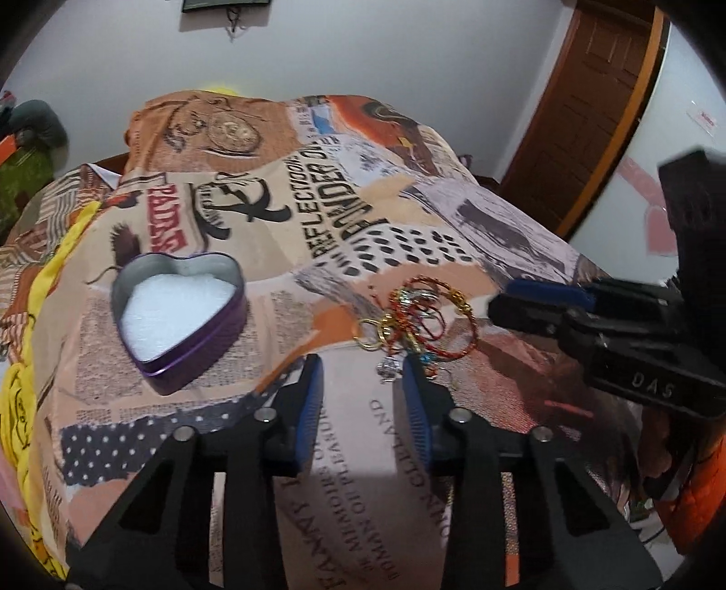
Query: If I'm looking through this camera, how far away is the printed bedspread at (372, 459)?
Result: about 0.103 metres
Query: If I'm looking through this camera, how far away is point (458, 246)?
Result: about 0.238 metres
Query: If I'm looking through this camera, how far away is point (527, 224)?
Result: about 0.369 metres
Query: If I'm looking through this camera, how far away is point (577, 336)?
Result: about 0.089 metres
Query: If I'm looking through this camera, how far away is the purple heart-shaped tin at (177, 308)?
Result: about 0.151 metres
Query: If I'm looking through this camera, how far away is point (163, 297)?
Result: about 0.155 metres
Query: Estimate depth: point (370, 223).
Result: about 0.230 metres
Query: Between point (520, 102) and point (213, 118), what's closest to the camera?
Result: point (213, 118)
